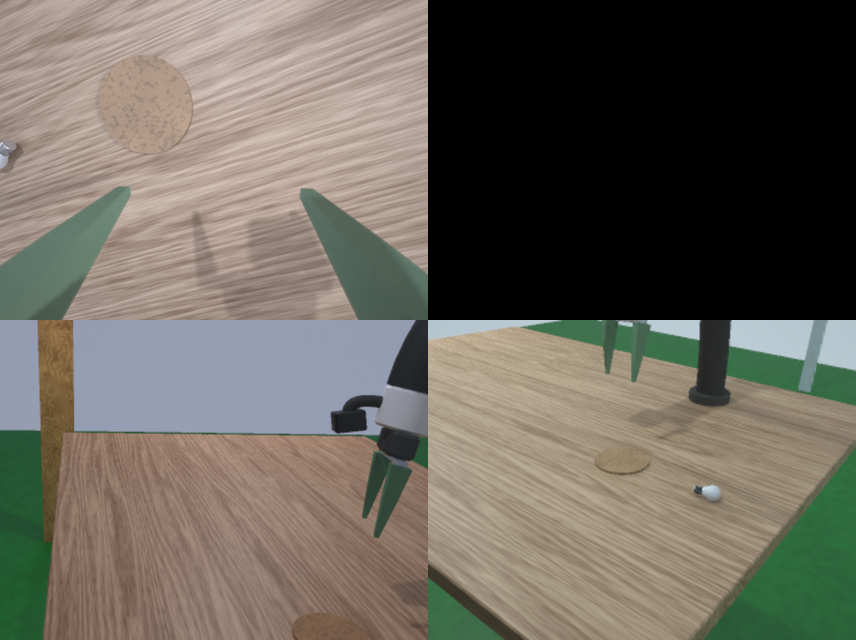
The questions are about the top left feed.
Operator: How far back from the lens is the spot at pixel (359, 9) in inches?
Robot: 7.2 in
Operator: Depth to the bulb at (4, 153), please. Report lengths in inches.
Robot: 9.3 in
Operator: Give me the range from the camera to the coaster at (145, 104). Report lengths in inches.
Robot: 8.6 in
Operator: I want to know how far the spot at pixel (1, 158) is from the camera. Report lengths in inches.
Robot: 9.4 in
